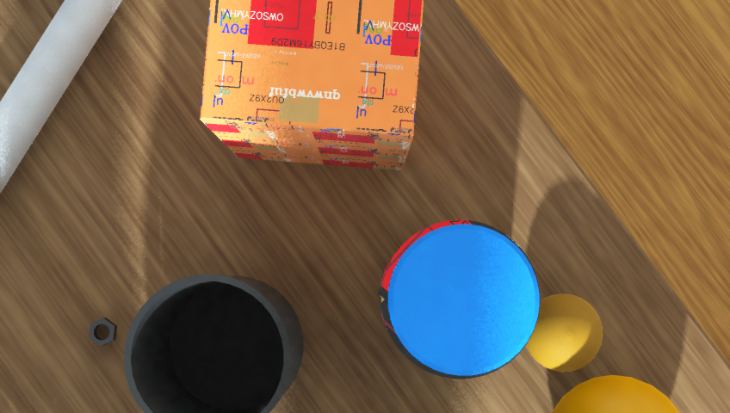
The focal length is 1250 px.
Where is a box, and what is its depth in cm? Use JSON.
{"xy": [313, 79], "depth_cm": 50.7}
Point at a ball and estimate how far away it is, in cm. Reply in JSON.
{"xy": [566, 333], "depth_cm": 61.7}
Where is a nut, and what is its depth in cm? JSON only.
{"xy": [95, 327], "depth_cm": 65.0}
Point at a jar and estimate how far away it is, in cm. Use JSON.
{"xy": [460, 298], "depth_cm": 51.2}
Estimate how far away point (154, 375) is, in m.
0.593
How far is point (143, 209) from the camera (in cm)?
66.1
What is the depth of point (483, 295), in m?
0.512
